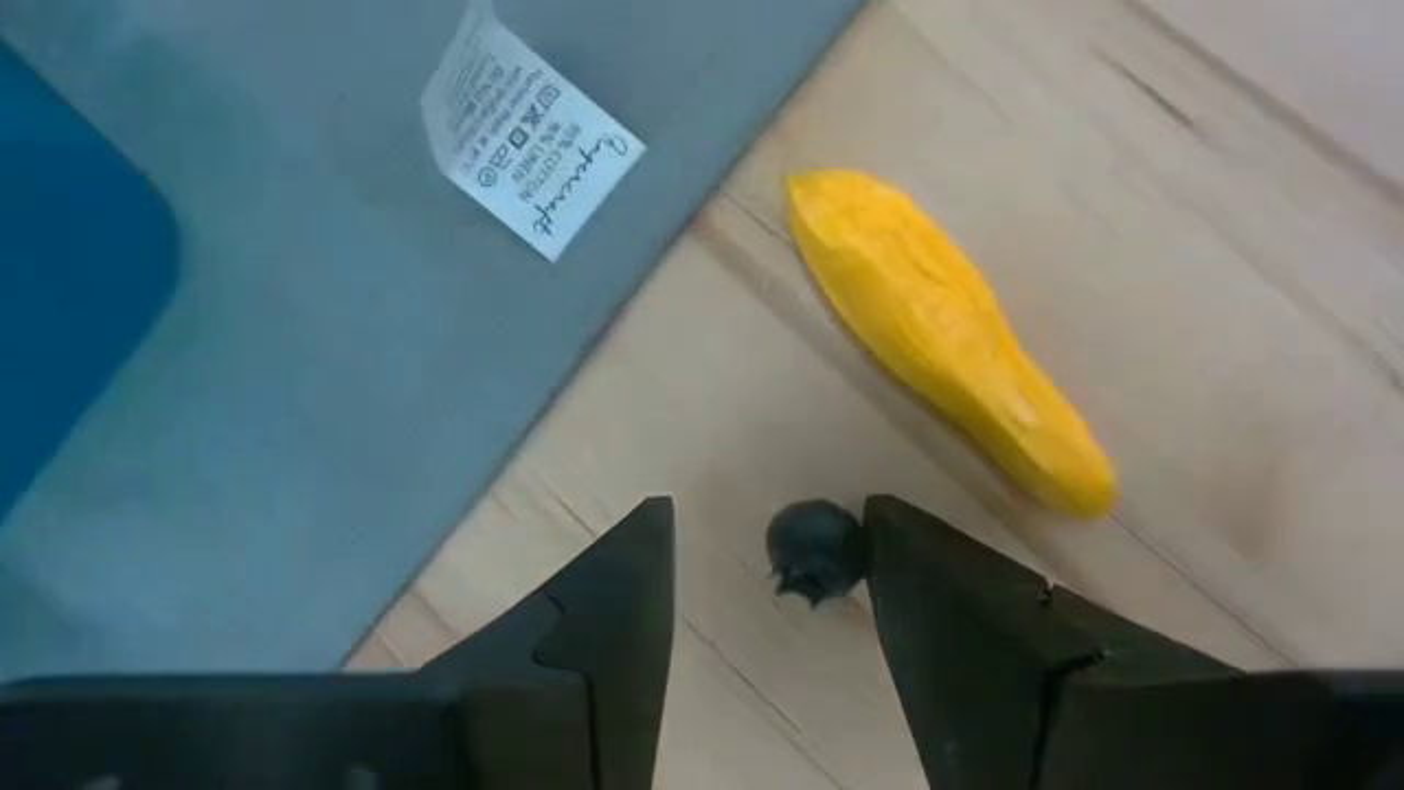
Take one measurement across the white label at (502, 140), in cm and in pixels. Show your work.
Real span: about 2.6 cm
Endpoints: (460, 187), (562, 77)
Apparent span = sqrt((562 - 460)^2 + (187 - 77)^2) = 150 px
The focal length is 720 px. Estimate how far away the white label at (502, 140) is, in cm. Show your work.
Distance from the camera = focal length * real span / apparent span = 720 * 2.6 / 150 = 12.5 cm
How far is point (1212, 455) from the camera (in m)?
0.102
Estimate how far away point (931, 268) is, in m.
0.099
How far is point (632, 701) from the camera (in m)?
0.072
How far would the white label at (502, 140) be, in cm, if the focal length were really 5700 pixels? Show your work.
Distance from the camera = focal length * real span / apparent span = 5700 * 2.6 / 150 = 98.8 cm
